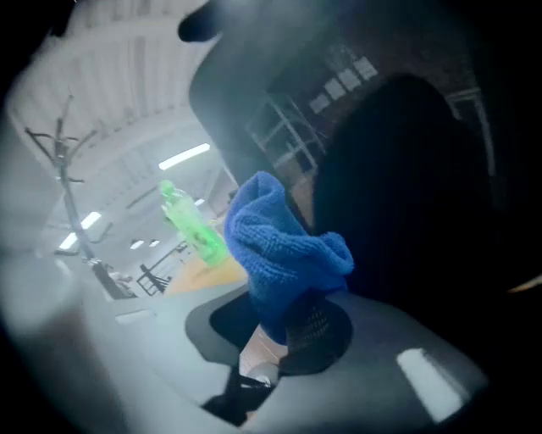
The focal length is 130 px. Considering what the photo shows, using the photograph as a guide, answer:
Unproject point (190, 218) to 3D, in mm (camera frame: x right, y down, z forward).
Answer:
(-178, 7, 251)

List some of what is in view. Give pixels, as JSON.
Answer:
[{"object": "cloth", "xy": [284, 250]}]

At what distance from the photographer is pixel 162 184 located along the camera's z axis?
0.789ft

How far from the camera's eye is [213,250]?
0.846ft

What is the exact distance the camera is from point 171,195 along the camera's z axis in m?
0.242

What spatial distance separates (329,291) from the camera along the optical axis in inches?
2.69

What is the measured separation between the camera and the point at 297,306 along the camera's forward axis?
0.070 m

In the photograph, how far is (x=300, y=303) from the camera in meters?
0.070

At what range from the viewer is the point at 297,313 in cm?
7.1

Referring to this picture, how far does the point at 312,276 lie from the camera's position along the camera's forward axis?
0.212ft
